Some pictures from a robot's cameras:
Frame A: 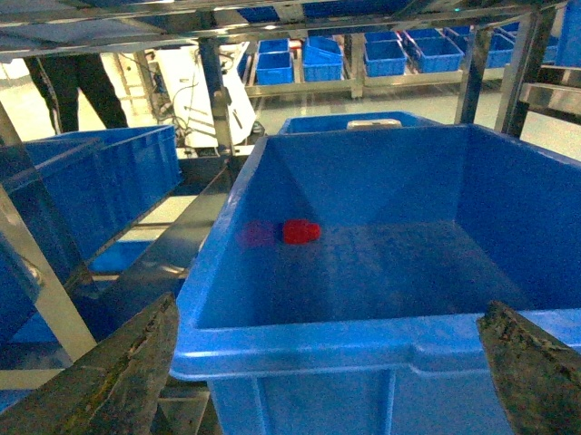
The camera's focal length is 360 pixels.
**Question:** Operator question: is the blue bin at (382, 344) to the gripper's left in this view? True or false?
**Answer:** false

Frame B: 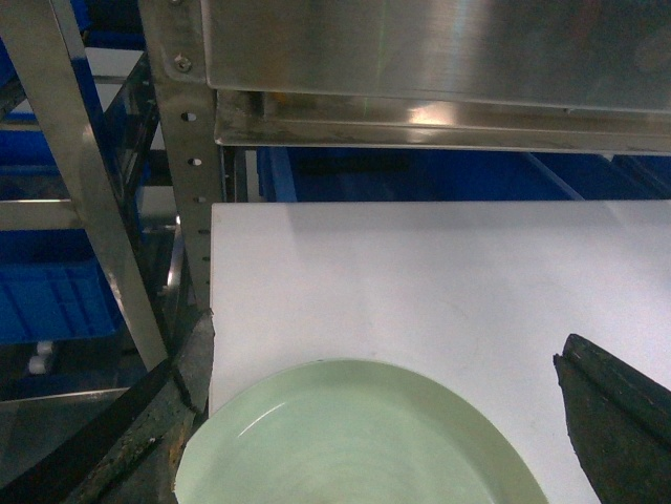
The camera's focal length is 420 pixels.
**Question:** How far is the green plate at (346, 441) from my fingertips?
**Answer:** approx. 0.148 meters

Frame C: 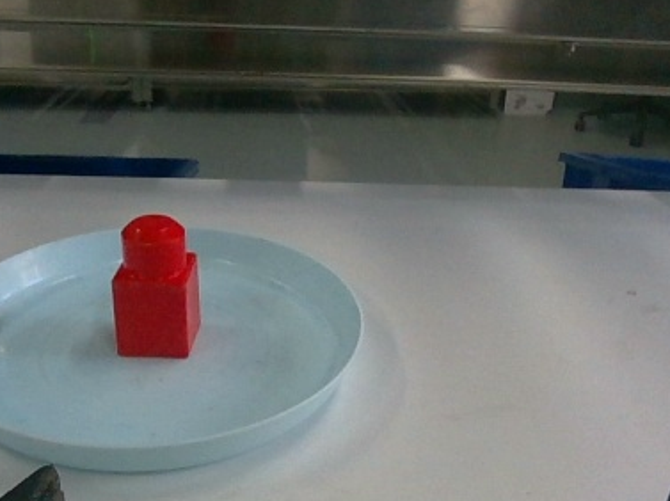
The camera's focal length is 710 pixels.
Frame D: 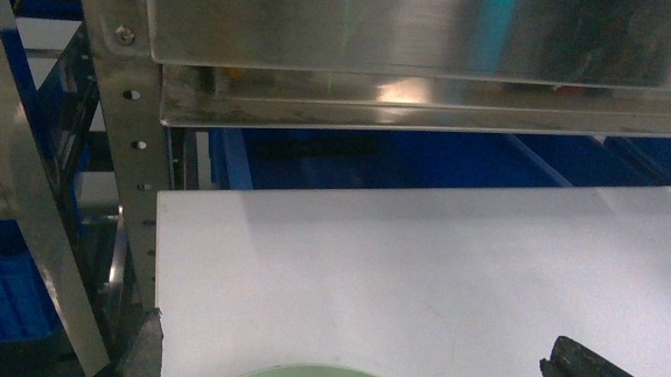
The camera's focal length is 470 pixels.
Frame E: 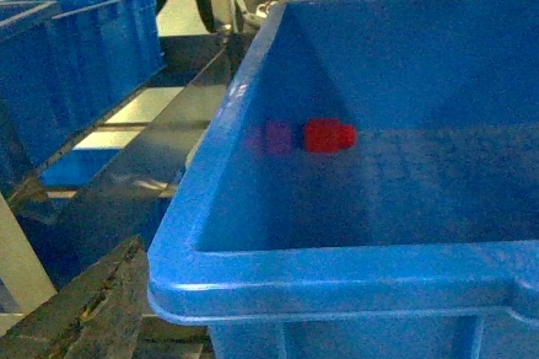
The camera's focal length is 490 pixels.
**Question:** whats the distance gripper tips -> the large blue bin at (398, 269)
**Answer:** approx. 0.060 meters

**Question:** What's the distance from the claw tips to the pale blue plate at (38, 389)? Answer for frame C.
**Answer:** approx. 0.232 meters

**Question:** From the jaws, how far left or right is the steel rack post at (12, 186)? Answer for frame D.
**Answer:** left: 0.248 meters

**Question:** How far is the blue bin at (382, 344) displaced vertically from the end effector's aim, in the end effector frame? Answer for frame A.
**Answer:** down: 0.058 meters

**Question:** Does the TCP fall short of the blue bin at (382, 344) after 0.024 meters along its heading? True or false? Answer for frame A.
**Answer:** true

